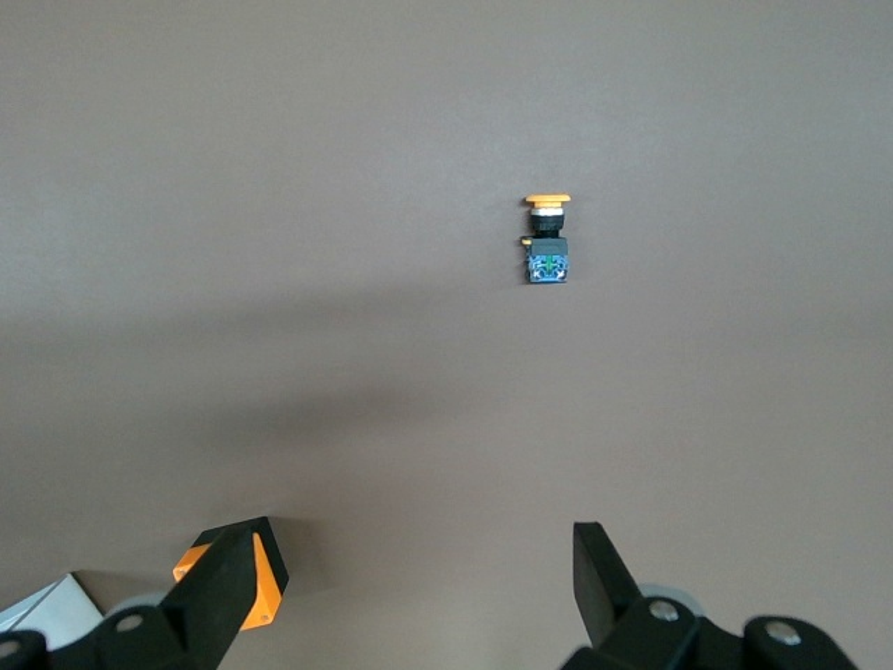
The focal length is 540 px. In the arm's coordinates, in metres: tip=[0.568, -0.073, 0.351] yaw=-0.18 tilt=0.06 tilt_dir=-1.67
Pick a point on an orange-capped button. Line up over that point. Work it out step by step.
Orange-capped button: pixel (546, 237)
Where the gripper would land: (432, 334)
Error right in the image ≈ 0.101 m
Error up in the image ≈ 0.088 m
Image right, in the arm's axes = (cos(yaw), sin(yaw)) = (cos(-0.18), sin(-0.18)) = (0.984, -0.179)
Image up, in the arm's axes = (-sin(yaw), cos(yaw)) = (0.179, 0.984)
Move = error right · image right + error up · image up = 0.101 · (0.984, -0.179) + 0.088 · (0.179, 0.984) = (0.115, 0.069) m
New position = tip + move = (0.568, -0.073) + (0.115, 0.069) = (0.683, -0.004) m
Distance to move = √(0.115² + 0.069²) = 0.134 m
Lined up before moving (within 0.02 m)? 0.134 ≥ 0.02, so no
